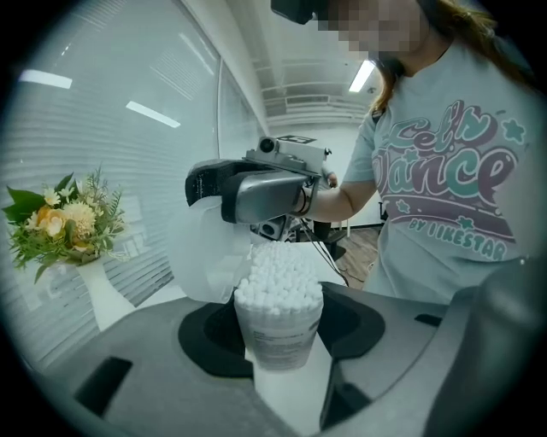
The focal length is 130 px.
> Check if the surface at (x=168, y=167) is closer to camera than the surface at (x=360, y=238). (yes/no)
Yes
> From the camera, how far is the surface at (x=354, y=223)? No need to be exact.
3.1 metres
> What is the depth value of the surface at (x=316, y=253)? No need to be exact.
0.6 metres
